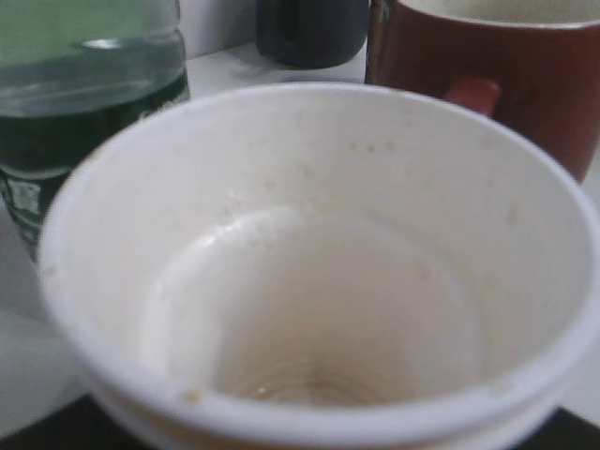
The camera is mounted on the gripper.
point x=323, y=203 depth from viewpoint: 10 cm
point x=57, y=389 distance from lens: 13 cm
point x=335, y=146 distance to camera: 10 cm
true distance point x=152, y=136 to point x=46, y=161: 5 cm
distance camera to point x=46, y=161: 11 cm
